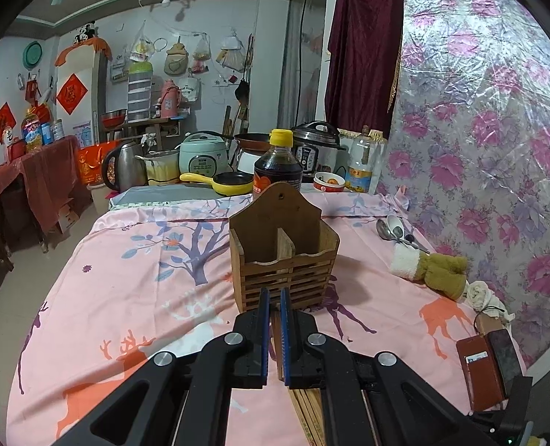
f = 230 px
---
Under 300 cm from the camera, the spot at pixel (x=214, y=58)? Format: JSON {"value": true}
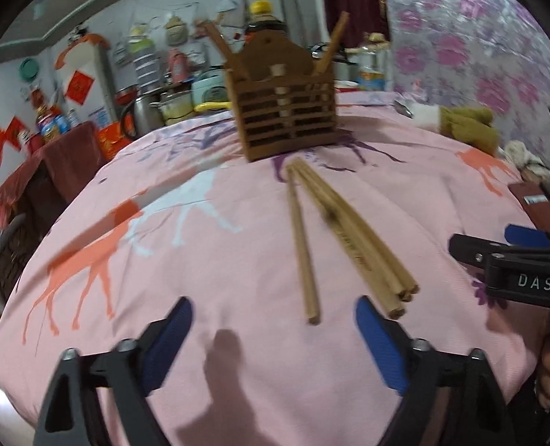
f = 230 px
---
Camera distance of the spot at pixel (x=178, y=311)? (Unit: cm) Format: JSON {"value_cm": 8.9}
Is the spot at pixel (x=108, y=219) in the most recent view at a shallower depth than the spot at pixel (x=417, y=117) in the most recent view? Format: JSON {"value": true}
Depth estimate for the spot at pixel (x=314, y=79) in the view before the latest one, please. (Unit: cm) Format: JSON {"value_cm": 202.6}
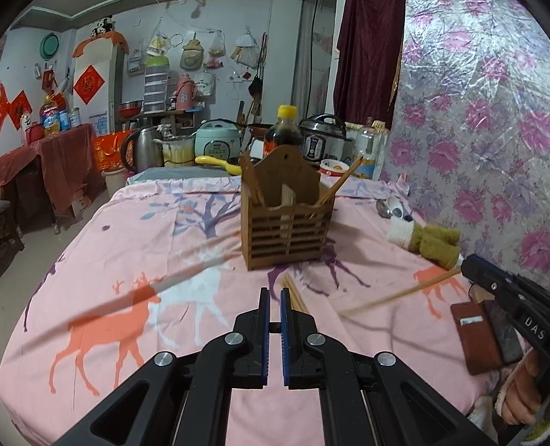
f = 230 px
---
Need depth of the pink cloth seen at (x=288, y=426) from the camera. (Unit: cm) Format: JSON {"value_cm": 16.2}
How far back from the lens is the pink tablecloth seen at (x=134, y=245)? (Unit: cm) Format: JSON {"value_cm": 39.5}
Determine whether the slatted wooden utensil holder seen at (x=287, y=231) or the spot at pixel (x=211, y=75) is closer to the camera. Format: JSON {"value": "slatted wooden utensil holder seen at (x=287, y=231)"}
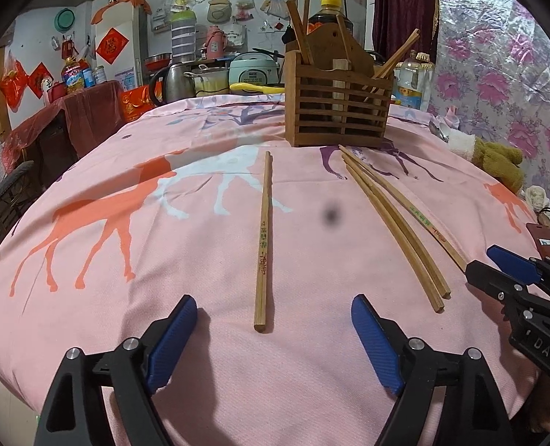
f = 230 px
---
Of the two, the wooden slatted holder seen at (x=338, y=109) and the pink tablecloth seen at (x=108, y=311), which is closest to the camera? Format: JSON {"value": "pink tablecloth"}
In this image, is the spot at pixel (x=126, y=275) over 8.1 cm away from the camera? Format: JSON {"value": true}
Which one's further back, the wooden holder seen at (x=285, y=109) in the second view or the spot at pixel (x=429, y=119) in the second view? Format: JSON {"value": "spot at pixel (x=429, y=119) in the second view"}
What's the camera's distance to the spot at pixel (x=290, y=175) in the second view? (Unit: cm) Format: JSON {"value_cm": 25.9}
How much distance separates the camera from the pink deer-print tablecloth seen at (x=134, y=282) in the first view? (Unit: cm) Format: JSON {"value_cm": 35.9}
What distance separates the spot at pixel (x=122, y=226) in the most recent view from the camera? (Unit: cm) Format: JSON {"value_cm": 16.7}
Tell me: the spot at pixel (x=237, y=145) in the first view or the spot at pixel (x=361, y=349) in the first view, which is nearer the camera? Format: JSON {"value": "spot at pixel (x=361, y=349) in the first view"}
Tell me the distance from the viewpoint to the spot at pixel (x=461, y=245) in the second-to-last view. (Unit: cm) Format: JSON {"value_cm": 50.9}
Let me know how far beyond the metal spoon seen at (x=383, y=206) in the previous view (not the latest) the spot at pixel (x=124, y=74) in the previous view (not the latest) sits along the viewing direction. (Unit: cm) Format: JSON {"value_cm": 105.0}
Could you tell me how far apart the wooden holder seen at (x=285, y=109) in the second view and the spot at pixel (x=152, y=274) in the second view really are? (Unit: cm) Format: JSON {"value_cm": 25.1}
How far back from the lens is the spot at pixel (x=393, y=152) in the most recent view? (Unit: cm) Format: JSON {"value_cm": 30.0}
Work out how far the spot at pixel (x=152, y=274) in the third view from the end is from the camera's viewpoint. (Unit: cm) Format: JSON {"value_cm": 16.5}
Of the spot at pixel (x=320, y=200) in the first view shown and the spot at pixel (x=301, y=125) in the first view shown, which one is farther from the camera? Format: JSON {"value": "spot at pixel (x=301, y=125) in the first view shown"}
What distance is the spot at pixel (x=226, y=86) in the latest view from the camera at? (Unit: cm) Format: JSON {"value_cm": 82.7}
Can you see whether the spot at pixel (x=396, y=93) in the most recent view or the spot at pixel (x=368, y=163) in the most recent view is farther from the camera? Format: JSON {"value": "spot at pixel (x=396, y=93) in the most recent view"}
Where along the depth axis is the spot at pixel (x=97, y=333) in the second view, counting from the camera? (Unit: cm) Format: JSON {"value_cm": 12.0}
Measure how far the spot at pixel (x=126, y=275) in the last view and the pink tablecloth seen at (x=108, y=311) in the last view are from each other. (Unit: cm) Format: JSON {"value_cm": 3.0}
